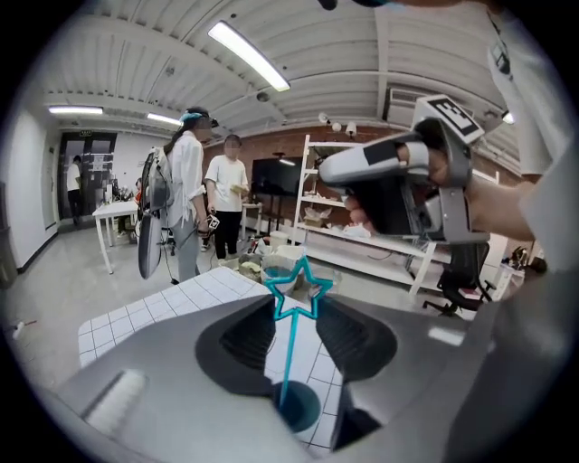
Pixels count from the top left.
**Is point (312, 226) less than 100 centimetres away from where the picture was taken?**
No

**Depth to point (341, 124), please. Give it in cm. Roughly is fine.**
216 centimetres

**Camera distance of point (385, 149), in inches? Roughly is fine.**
4 inches

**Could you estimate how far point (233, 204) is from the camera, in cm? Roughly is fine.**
160 centimetres

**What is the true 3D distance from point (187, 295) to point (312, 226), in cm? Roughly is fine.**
186 centimetres

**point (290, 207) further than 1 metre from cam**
Yes

